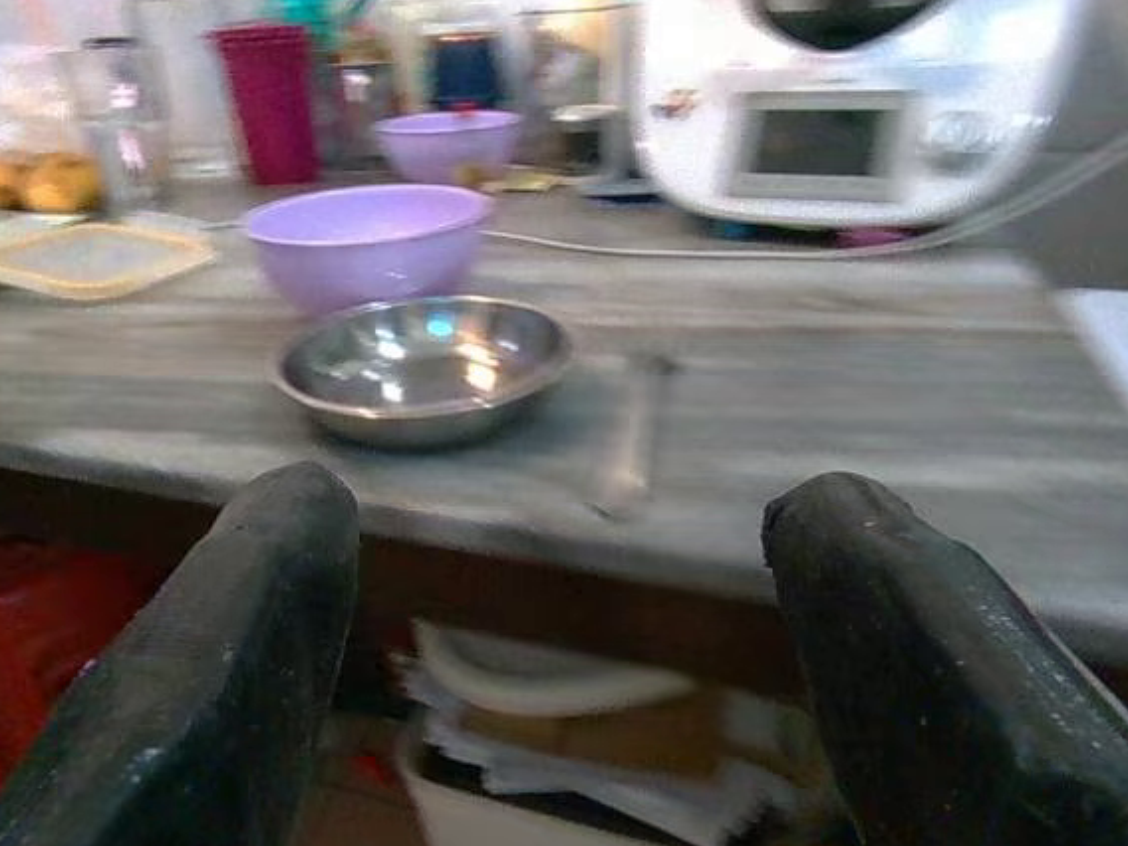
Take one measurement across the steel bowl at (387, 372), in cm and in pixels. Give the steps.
Actual size ≈ 12.7 cm
Opposite edges: (275, 372), (564, 372)
Size in the image = 564 - 275 = 289 px
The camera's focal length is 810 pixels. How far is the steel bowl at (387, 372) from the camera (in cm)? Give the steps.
Depth = focal length · actual size / size in the image = 810 · 12.7 / 289 = 35.6 cm
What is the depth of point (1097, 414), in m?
0.334
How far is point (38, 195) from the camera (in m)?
0.739
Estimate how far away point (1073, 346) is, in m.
0.393
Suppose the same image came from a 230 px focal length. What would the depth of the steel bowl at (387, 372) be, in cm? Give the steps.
Depth = focal length · actual size / size in the image = 230 · 12.7 / 289 = 10.1 cm
